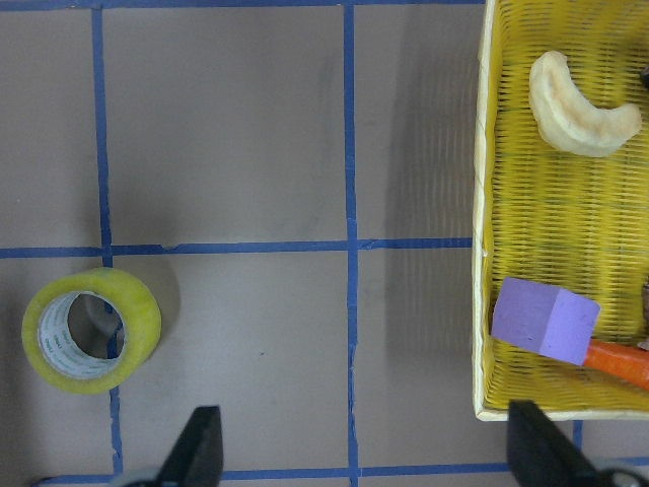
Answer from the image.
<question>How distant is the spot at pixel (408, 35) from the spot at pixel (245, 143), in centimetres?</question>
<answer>Best guess: 18.9 centimeters.</answer>
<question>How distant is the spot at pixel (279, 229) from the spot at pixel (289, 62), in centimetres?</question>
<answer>Best guess: 16.2 centimeters.</answer>
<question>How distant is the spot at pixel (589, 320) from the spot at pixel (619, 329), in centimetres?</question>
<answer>Best guess: 9.7 centimeters.</answer>
